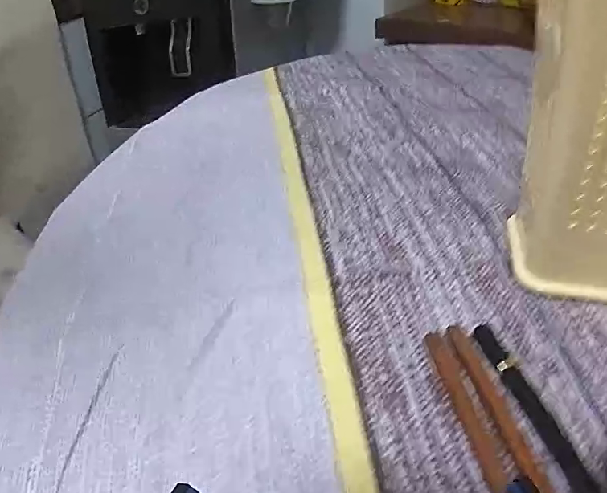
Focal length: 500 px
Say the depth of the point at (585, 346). 0.173m
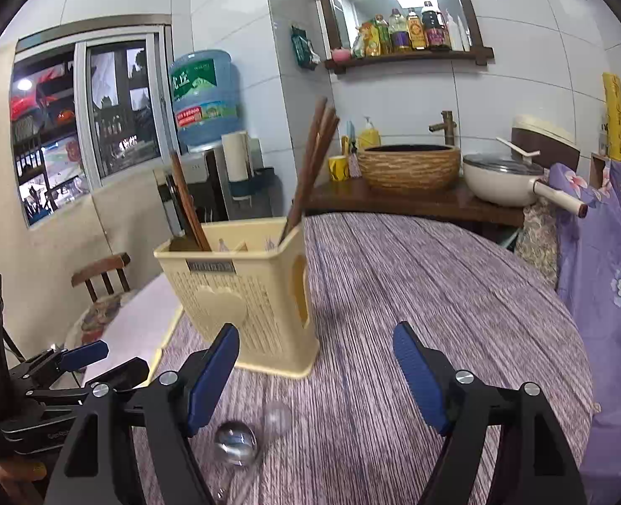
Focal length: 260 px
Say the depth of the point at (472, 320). 0.277m
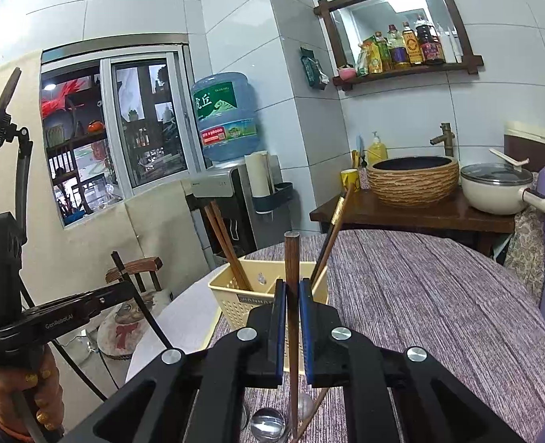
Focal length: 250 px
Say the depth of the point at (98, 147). 0.940m
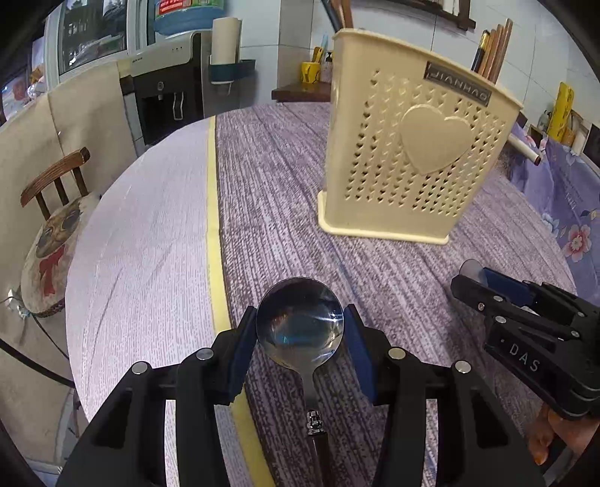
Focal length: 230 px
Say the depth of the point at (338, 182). 0.157m
